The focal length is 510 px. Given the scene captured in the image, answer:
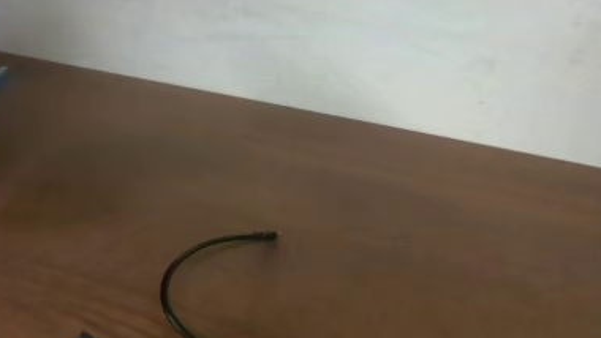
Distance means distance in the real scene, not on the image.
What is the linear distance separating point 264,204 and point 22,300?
0.659ft

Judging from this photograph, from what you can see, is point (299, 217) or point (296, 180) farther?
point (296, 180)

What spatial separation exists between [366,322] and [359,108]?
0.37 metres

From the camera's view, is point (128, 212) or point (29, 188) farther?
point (29, 188)

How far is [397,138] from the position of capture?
2.031 feet

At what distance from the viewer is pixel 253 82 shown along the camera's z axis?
2.344 ft

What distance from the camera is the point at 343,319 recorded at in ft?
1.14

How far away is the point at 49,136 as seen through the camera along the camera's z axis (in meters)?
0.61

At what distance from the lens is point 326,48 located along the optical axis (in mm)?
647

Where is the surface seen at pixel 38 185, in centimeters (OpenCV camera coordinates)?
(-24.5, 1.6, 51.2)

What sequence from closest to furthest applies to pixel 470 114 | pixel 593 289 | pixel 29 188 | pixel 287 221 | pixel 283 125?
1. pixel 593 289
2. pixel 287 221
3. pixel 29 188
4. pixel 470 114
5. pixel 283 125

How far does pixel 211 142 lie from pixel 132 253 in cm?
21.2

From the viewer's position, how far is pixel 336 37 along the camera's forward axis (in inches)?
25.03

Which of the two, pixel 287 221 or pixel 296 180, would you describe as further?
pixel 296 180

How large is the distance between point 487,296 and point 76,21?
711 millimetres

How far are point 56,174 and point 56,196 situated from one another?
0.159 feet

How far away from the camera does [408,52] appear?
0.60 meters

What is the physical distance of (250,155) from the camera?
1.881ft

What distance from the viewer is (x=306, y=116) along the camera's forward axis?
676 millimetres

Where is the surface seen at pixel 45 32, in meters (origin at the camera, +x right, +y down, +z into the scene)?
(-0.390, -0.211, 0.839)

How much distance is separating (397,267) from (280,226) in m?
0.11

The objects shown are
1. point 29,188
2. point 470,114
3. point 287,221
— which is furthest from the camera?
point 470,114

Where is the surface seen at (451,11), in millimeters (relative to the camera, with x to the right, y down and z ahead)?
(170, -177, 563)
